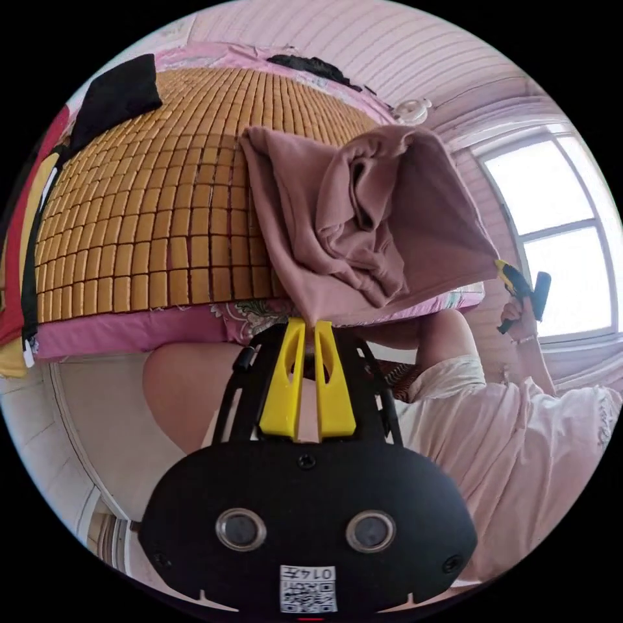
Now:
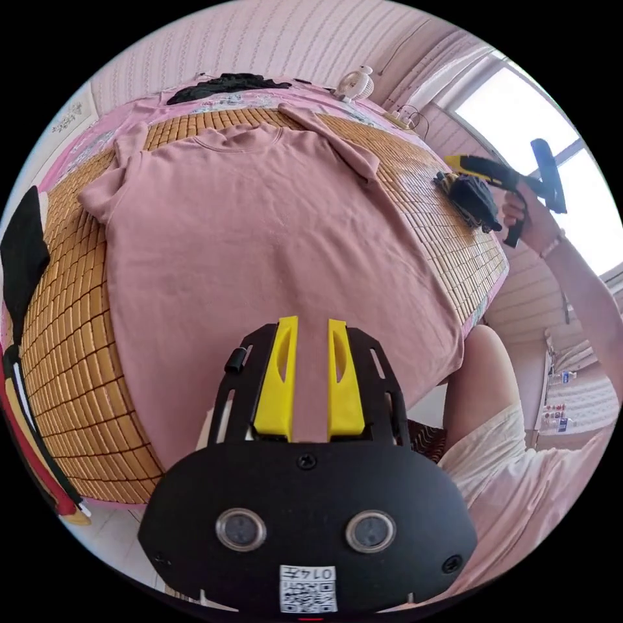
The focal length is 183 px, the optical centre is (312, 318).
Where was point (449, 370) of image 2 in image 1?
[428, 313]
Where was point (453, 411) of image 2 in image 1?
[426, 355]
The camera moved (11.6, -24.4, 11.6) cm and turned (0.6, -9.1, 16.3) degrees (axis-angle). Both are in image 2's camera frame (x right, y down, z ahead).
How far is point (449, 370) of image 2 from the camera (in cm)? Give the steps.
Same point in image 1: (428, 313)
Lens distortion: too large to triangulate
Depth by eye: about 33.8 cm
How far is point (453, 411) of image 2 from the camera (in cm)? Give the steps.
Same point in image 1: (426, 355)
Lens distortion: too large to triangulate
Depth by eye: about 36.4 cm
